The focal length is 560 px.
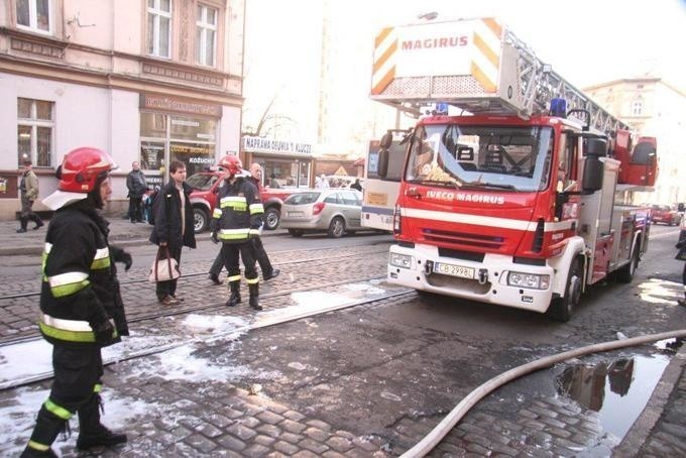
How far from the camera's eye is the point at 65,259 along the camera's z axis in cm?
315

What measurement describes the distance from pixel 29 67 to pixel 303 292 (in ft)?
41.0

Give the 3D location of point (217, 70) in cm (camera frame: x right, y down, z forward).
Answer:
(-475, -600, 2102)

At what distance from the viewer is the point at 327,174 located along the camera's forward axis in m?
44.0

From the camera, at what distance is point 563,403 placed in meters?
4.89

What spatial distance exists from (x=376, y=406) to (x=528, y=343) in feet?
9.27

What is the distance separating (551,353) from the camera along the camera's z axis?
625 centimetres

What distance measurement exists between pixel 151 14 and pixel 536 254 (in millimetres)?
17059

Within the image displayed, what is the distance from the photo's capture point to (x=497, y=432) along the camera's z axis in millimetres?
4195

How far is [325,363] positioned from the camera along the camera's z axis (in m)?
5.40

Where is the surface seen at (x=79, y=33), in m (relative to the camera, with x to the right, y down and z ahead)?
(-8.05, -5.96, 16.97)

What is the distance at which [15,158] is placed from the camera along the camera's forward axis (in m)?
15.9

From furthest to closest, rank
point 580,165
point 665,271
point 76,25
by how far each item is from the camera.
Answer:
1. point 76,25
2. point 665,271
3. point 580,165

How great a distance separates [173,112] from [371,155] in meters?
8.89

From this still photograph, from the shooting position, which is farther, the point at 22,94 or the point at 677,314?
the point at 22,94

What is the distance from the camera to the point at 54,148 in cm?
1684

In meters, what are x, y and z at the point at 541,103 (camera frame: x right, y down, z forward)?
(2.82, -1.79, 7.91)

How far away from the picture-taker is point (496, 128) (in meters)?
7.12

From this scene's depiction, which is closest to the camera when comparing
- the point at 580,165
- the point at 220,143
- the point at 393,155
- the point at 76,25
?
the point at 580,165

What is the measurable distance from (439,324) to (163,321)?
11.1 ft

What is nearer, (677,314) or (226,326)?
(226,326)

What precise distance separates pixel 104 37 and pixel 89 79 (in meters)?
1.47

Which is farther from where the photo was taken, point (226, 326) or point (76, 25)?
point (76, 25)
